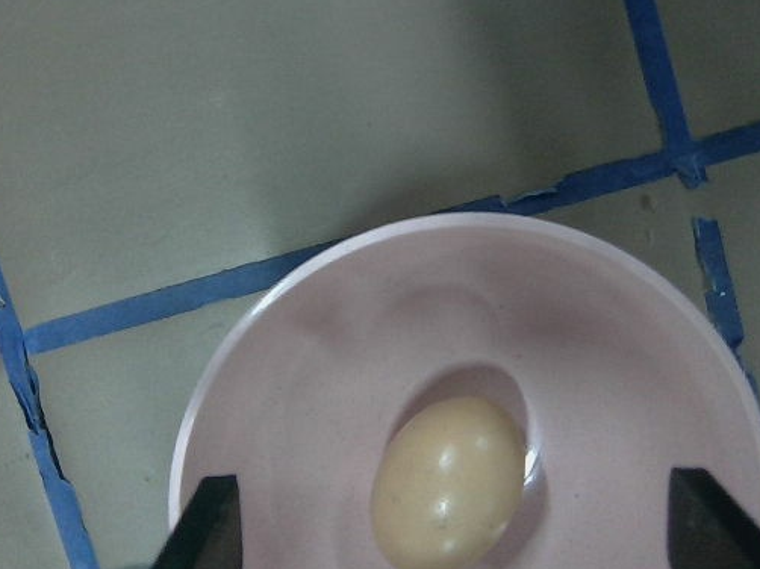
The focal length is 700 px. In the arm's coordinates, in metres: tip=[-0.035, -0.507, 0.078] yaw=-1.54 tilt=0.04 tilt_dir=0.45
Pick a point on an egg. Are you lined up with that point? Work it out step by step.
Egg: at (445, 495)
Going straight down, the gripper lands at: (438, 416)
Offset right in the picture ≈ 0.001 m
Offset up in the picture ≈ -0.020 m
Picture right, in the arm's axes = (cos(yaw), sin(yaw)) = (cos(-1.54), sin(-1.54)) = (0.031, -1.000)
Picture up, in the arm's axes = (-sin(yaw), cos(yaw)) = (1.000, 0.031)
Move = offset right × picture right + offset up × picture up = 0.001 × (0.031, -1.000) + (-0.020) × (1.000, 0.031) = (-0.020, -0.002) m
Target = tip + move = (-0.035, -0.507) + (-0.020, -0.002) = (-0.055, -0.509) m
Distance to move = √((-0.020)² + (-0.002)²) = 0.02010 m
Lined up (within 0.02 m)? 0.02010 ≥ 0.02, so no
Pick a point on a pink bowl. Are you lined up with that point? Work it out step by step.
Pink bowl: at (527, 314)
Going straight down, the gripper lands at: (438, 416)
Offset right in the picture ≈ 0.028 m
Offset up in the picture ≈ 0.029 m
Picture right, in the arm's axes = (cos(yaw), sin(yaw)) = (cos(-1.54), sin(-1.54)) = (0.031, -1.000)
Picture up, in the arm's axes = (-sin(yaw), cos(yaw)) = (1.000, 0.031)
Move = offset right × picture right + offset up × picture up = 0.028 × (0.031, -1.000) + 0.029 × (1.000, 0.031) = (0.030, -0.027) m
Target = tip + move = (-0.035, -0.507) + (0.030, -0.027) = (-0.005, -0.534) m
Distance to move = √(0.030² + (-0.027)²) = 0.040 m
Lined up (within 0.02 m)? 0.040 ≥ 0.02, so no
